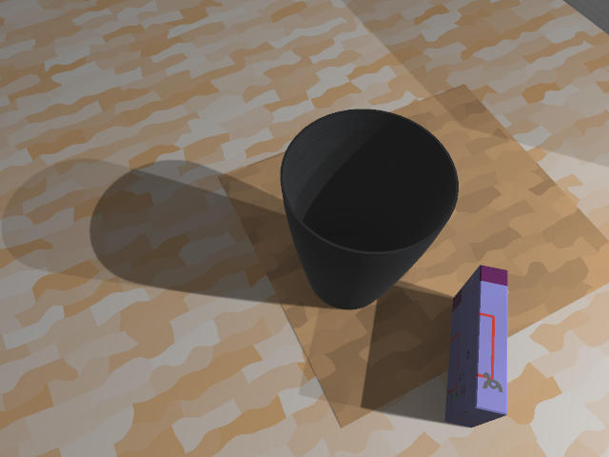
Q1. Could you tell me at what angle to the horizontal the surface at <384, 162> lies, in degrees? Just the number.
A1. 83

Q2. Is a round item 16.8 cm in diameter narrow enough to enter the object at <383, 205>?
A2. No

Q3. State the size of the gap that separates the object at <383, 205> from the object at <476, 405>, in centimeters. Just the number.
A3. 4.0

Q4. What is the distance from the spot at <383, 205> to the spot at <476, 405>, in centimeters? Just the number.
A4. 14.1

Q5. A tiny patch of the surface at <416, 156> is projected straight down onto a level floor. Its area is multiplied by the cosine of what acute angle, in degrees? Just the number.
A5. 85

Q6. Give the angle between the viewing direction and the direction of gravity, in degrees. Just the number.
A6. 30

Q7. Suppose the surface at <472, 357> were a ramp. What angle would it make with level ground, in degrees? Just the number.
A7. 89

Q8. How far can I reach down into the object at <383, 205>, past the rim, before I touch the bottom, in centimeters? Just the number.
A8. 12.0

